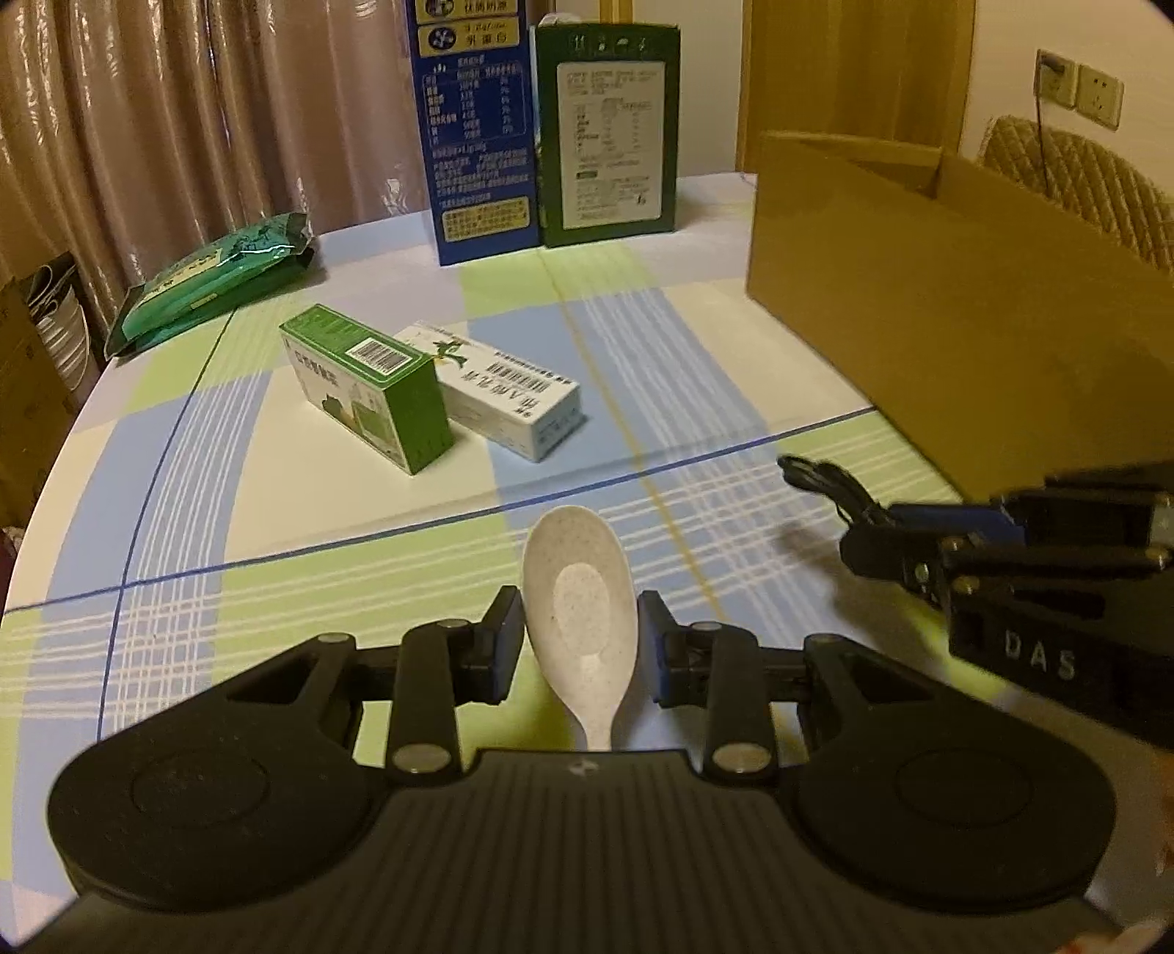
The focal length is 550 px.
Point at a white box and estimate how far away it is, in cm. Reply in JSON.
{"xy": [491, 389], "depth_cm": 27.0}
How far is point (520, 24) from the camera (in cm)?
31.5
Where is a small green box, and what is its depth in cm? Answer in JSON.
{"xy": [367, 384], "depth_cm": 23.4}
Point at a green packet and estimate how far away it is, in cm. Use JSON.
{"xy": [213, 278], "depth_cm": 38.9}
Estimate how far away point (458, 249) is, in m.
0.434
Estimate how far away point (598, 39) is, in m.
0.333
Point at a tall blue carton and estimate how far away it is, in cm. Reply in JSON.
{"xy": [476, 133], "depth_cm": 37.0}
